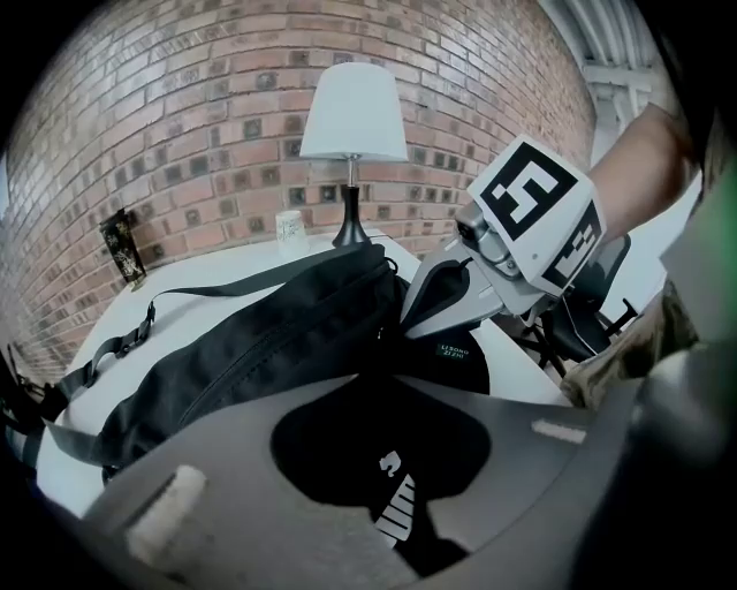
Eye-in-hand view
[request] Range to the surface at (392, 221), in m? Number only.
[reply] 0.549
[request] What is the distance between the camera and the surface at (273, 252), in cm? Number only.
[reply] 37.5
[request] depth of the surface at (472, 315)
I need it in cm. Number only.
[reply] 12.6
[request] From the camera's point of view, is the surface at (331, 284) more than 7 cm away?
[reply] Yes
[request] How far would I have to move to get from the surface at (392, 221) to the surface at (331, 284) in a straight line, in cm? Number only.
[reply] 46.6
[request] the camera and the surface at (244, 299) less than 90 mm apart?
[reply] No
